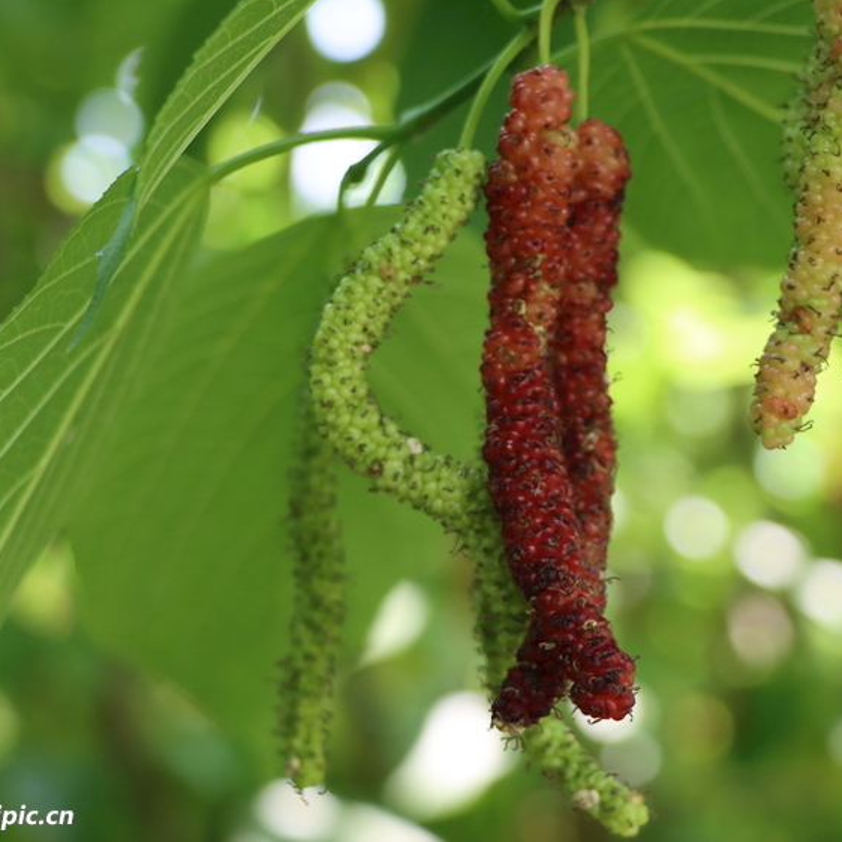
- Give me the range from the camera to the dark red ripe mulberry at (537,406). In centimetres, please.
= 27
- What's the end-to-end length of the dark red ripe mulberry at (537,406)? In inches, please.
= 4
